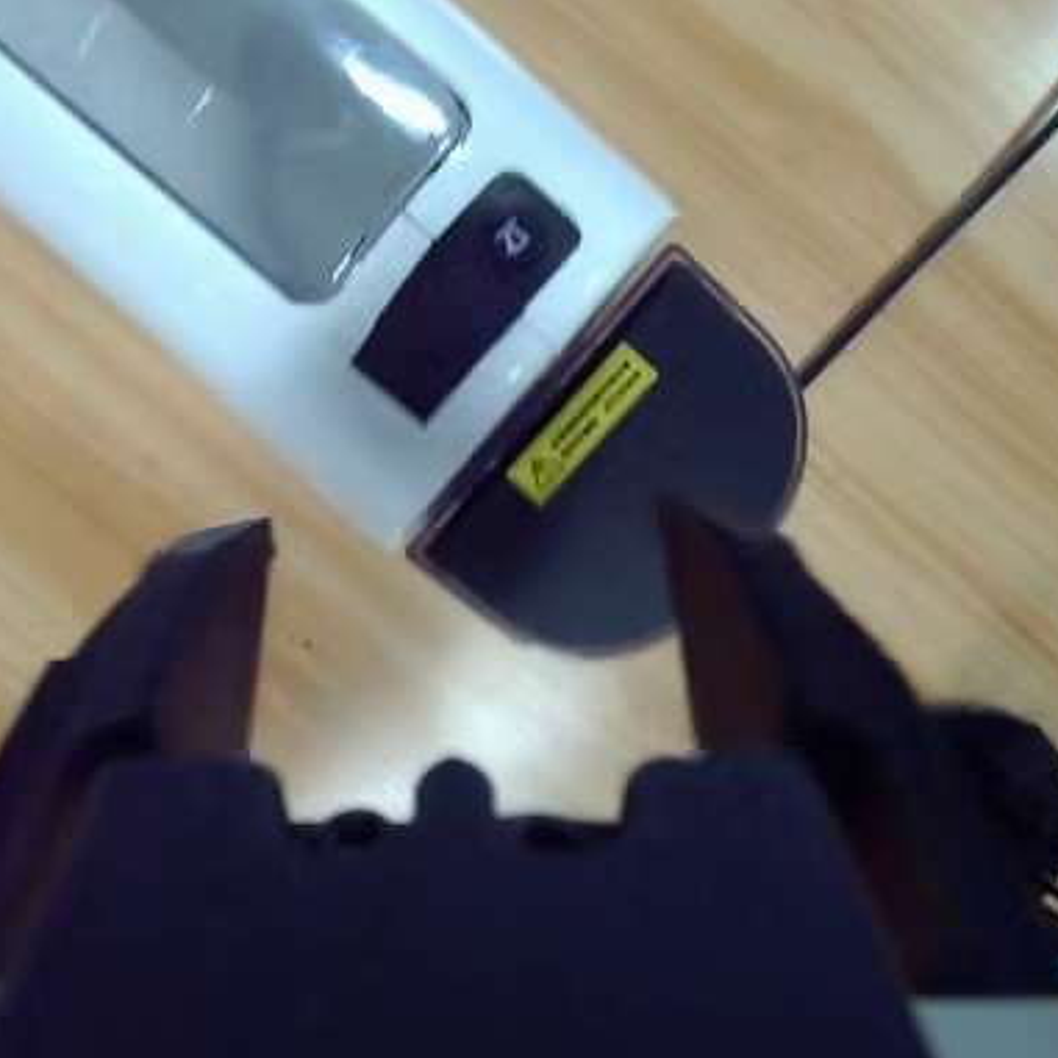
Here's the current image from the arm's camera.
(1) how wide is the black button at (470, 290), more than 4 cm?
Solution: nope
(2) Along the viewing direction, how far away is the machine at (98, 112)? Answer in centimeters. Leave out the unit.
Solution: 15.8
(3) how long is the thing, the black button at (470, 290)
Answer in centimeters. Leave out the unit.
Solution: 4.7
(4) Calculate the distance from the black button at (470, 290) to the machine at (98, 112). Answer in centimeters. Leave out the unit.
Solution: 8.0
